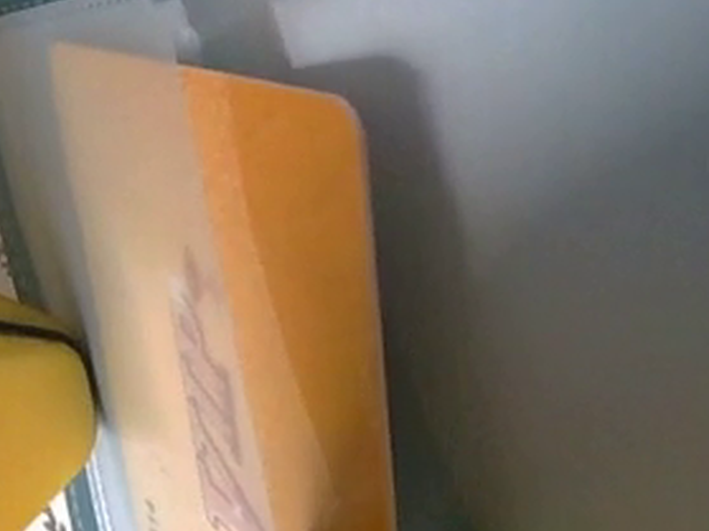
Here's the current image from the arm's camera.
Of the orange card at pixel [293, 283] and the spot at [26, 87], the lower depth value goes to the orange card at pixel [293, 283].
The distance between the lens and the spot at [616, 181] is 3 in.
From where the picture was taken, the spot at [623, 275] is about 3 in away.
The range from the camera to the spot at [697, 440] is 3 in.
